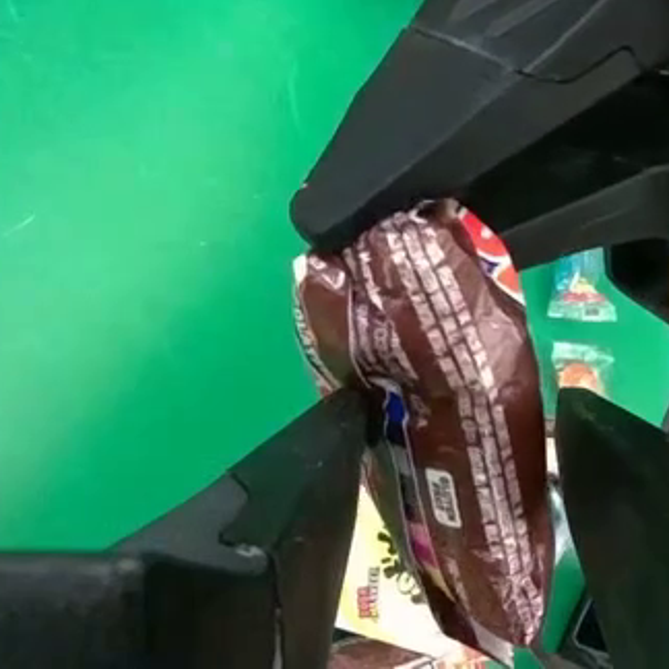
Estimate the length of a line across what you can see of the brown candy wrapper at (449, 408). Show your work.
True span ~ 6.4 cm
Endpoints: (366, 232), (545, 609)
Span in pixels = sqrt((545 - 366)**2 + (609 - 232)**2) = 417 px
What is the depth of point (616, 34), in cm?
9.0
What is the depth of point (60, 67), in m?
0.280
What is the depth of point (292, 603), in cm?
6.5
